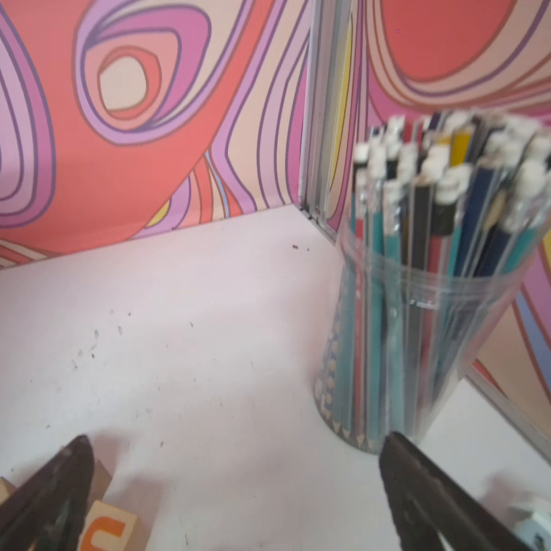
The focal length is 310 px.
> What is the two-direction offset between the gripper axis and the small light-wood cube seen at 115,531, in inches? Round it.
Left 3 inches, then down 4 inches.
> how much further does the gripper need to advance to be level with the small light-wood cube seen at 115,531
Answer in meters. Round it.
0.03 meters.
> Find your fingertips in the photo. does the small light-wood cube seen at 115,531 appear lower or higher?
Lower.
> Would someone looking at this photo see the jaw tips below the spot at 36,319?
Yes.
